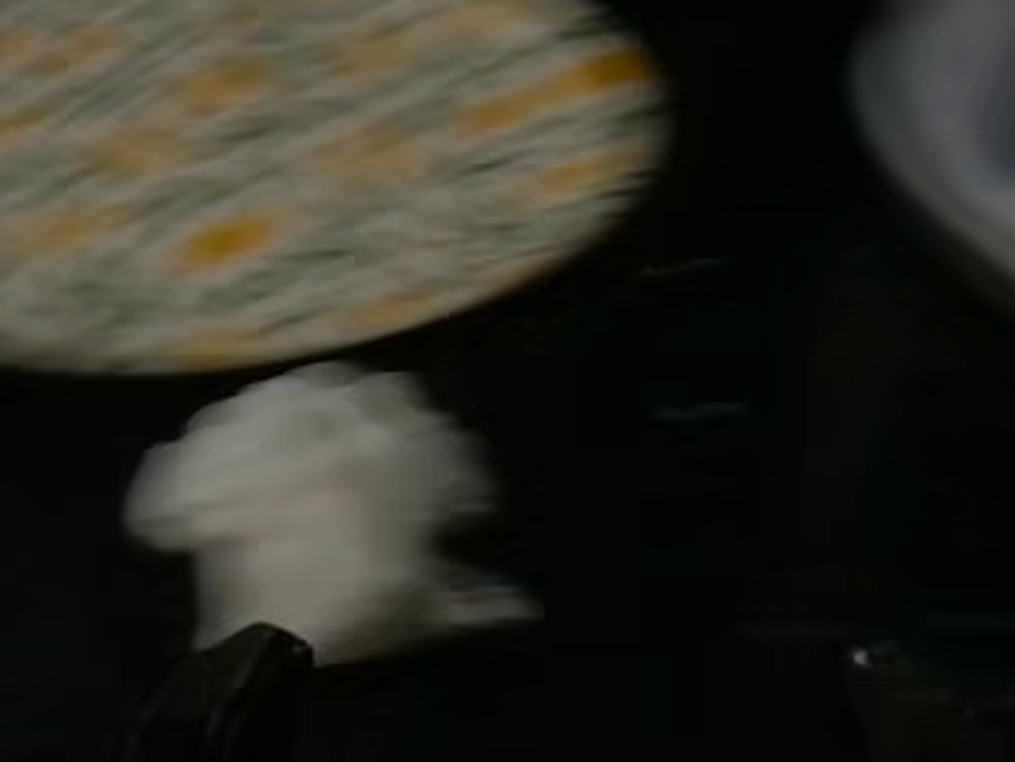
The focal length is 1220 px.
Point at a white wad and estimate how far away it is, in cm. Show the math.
Position in the image: (314, 498)
Edges: (193, 571), (491, 467)
Size in pixels = sqrt((491 - 193)**2 + (571 - 467)**2) = 316 px
Actual size ~ 5.3 cm
Depth = focal length * actual size / size in pixels = 1220 * 5.3 / 316 = 20.5 cm
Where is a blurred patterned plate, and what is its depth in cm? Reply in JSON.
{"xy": [215, 141], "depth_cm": 28.2}
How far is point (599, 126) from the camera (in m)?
0.28
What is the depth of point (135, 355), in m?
0.23
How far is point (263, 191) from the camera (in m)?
0.27
